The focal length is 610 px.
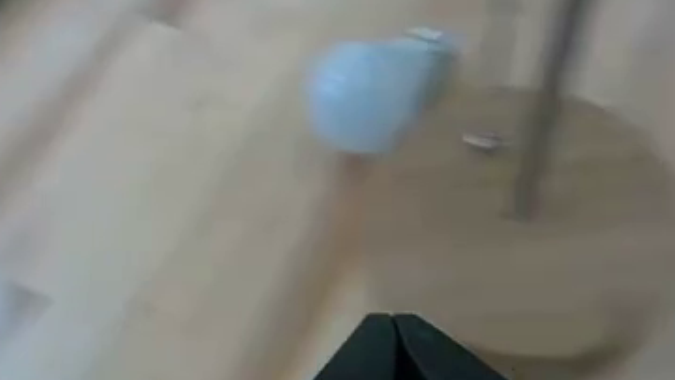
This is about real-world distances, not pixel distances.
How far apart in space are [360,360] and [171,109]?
31.9 centimetres

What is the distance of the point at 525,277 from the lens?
24.9 centimetres

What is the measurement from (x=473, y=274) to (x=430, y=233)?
0.087ft

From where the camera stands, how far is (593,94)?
34.2cm

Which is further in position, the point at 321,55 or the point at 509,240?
the point at 321,55

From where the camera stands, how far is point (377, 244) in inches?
10.47

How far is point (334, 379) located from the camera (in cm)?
7.5

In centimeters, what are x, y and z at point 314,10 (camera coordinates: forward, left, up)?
(41.1, 1.5, 11.8)

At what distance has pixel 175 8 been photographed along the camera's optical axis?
0.430 meters

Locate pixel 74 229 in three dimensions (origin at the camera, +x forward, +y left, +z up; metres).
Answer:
(0.332, 0.145, -0.022)

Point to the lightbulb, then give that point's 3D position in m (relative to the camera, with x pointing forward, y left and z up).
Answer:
(370, 88), at (0.298, -0.016, 0.048)

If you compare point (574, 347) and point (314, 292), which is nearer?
point (574, 347)

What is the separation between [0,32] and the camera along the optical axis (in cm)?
43.8

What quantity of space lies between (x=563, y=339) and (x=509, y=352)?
0.022m

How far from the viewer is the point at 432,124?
300mm

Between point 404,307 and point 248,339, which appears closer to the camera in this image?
point 404,307

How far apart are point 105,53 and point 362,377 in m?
0.388

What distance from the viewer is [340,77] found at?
0.986ft

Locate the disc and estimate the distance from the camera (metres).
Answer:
[539,238], 0.258 metres
